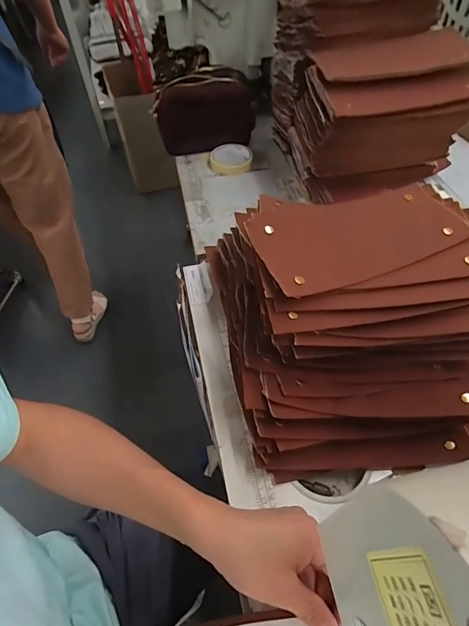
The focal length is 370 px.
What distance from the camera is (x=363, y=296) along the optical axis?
1.330 feet

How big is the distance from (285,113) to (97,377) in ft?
4.108

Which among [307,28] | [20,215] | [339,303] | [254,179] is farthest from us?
[20,215]

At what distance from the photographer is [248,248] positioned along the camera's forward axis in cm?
48.1

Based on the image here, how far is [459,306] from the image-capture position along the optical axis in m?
0.404

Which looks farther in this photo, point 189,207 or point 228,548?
point 189,207

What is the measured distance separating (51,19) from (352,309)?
3.272ft

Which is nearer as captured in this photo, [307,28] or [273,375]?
[273,375]

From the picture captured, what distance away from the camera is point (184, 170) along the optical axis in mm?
764

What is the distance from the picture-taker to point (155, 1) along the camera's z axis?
2.088 m

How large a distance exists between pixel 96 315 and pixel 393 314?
1120 millimetres

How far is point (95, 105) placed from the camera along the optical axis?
6.077ft

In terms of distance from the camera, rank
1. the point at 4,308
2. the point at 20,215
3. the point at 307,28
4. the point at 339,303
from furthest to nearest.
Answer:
the point at 4,308 > the point at 20,215 > the point at 307,28 > the point at 339,303

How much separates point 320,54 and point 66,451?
660 mm

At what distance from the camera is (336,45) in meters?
0.596

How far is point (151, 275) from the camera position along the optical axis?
1534 millimetres

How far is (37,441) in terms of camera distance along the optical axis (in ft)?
1.188

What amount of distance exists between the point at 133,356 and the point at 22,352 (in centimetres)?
42.8

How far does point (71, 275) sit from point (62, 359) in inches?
18.85

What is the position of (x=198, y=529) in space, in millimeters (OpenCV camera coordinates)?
(-31, 185, 318)

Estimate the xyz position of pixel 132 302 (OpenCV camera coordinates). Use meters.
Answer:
(-0.431, -0.042, 1.561)

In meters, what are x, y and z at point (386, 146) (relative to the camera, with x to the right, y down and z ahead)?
(0.250, -0.273, 0.610)

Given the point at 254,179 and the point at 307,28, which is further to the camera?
the point at 254,179
